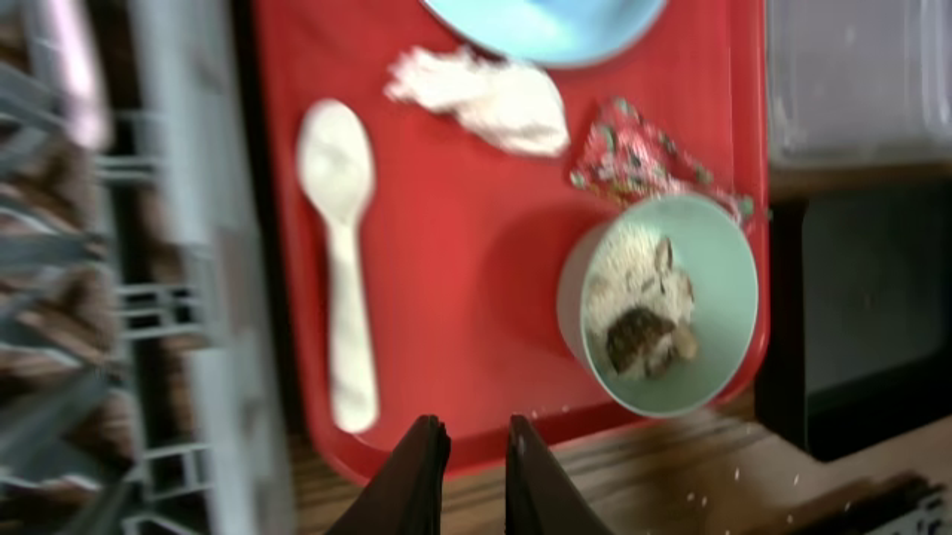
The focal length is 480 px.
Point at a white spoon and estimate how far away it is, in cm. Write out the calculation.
Location: (335, 161)
Edge pixels: (327, 100), (368, 427)
Span in pixels = sqrt((368 - 327)**2 + (427 - 100)**2) = 330 px
True span ~ 15.8 cm
Distance from the camera = focal length * true span / span in pixels = 480 * 15.8 / 330 = 23.0 cm
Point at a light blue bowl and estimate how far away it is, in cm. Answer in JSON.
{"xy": [546, 31], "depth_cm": 25.9}
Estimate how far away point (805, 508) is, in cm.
37.9
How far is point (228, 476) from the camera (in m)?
0.136
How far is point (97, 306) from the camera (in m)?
0.202
